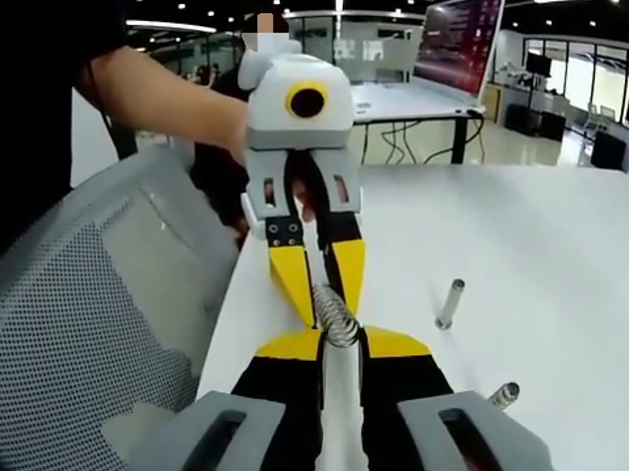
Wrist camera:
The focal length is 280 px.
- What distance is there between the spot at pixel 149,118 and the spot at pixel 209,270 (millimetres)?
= 198
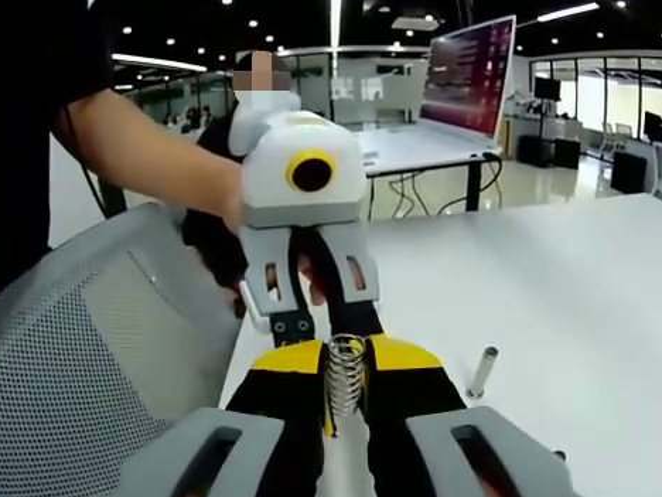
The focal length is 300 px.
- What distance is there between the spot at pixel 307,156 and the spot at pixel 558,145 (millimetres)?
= 5331
